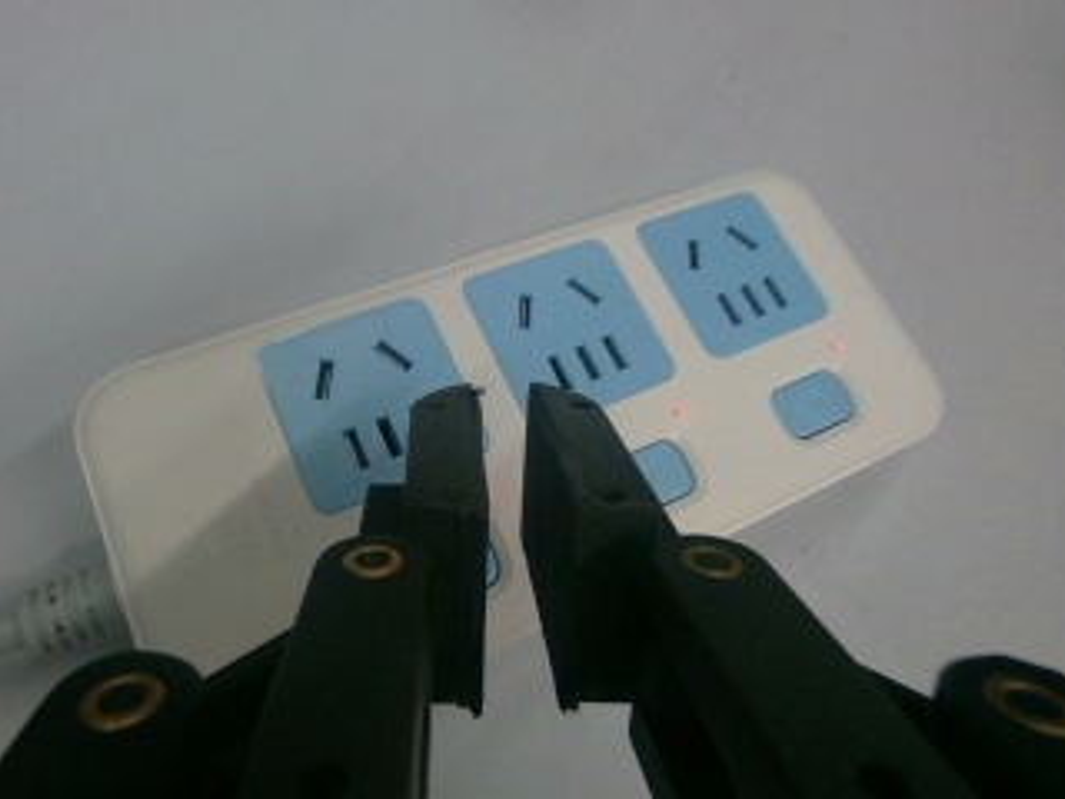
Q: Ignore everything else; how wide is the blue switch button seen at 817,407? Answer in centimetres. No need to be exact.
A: approx. 1 centimetre
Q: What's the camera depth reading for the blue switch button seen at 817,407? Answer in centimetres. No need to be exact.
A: approx. 15 centimetres
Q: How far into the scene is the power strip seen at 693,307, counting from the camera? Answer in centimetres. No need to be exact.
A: approx. 15 centimetres
